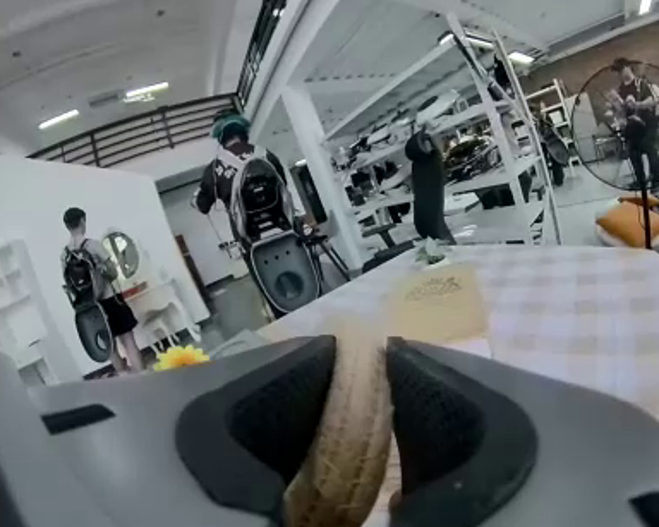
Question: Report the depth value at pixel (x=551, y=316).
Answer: 0.27 m

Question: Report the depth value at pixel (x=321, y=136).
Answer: 2.71 m

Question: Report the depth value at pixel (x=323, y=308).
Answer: 0.64 m

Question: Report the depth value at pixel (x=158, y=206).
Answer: 2.95 m

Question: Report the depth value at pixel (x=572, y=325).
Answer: 0.24 m

